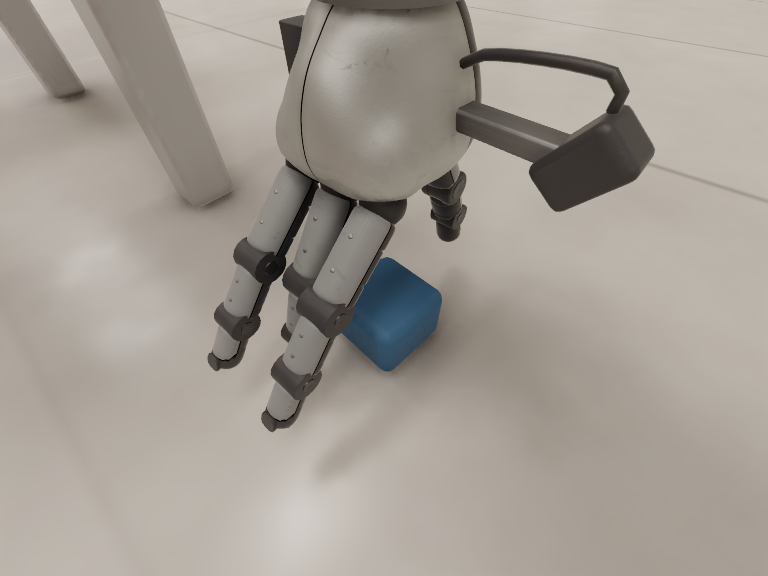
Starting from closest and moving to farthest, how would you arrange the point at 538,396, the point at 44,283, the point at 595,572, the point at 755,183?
the point at 595,572 < the point at 538,396 < the point at 44,283 < the point at 755,183

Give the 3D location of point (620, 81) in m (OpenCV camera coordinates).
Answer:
(0.058, -0.051, 0.083)

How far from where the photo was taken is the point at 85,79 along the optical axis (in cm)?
63.1

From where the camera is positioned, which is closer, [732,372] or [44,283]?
[732,372]

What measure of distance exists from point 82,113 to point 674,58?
109.5cm

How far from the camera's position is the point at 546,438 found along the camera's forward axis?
0.215 meters

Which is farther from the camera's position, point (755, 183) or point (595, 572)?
point (755, 183)

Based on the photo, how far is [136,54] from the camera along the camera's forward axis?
266mm

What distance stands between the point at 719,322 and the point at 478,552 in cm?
26.4

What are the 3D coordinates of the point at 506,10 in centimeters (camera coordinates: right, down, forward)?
(34.8, -78.8, 95.5)

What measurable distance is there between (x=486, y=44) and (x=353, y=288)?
858mm

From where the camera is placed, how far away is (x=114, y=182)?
1.338 feet

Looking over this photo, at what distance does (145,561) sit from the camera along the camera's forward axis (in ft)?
0.582

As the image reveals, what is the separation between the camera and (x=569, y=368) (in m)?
0.247

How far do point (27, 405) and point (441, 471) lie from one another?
0.930ft

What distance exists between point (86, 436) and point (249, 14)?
45.16 inches

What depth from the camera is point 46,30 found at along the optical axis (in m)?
0.520

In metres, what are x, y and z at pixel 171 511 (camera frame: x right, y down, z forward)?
(-0.121, 0.127, 0.192)

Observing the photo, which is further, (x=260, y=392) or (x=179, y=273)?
(x=179, y=273)

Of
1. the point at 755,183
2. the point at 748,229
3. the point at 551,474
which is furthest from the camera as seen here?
the point at 755,183

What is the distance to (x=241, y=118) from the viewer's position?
0.519 metres

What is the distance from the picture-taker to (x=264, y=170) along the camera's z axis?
423 mm

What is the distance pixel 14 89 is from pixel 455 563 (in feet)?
3.144
